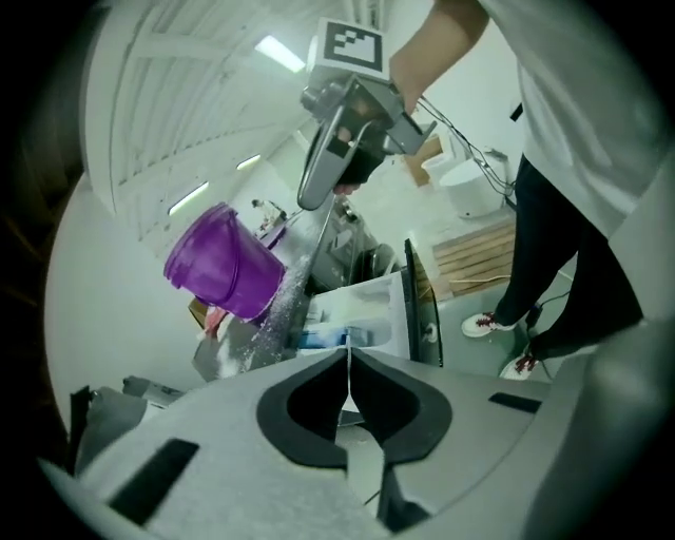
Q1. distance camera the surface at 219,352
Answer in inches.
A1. It's 10.6 inches away.

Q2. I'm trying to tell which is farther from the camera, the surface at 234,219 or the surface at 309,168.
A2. Probably the surface at 234,219.

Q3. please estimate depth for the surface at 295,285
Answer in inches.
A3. That's 9.2 inches.

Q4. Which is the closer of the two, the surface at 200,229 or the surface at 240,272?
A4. The surface at 200,229.

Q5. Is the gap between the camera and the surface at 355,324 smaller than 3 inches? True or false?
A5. False.

